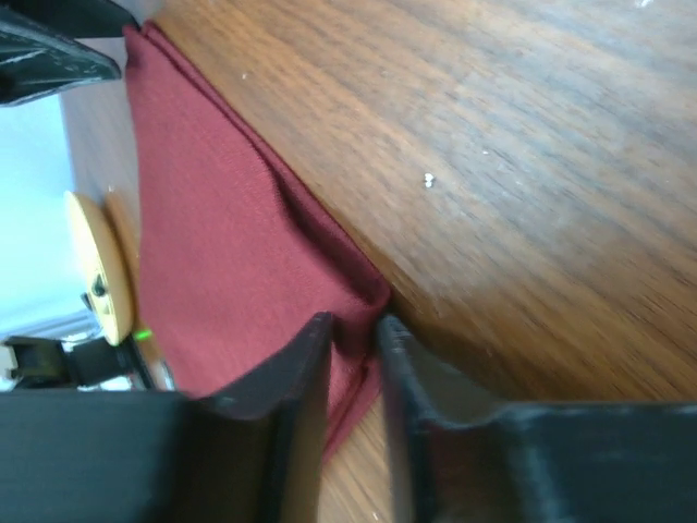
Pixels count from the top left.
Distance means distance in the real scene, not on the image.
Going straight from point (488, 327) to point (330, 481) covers 14.6 cm.
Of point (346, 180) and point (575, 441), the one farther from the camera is point (346, 180).
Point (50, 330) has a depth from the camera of 83.7 cm.
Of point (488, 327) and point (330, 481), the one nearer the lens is point (488, 327).
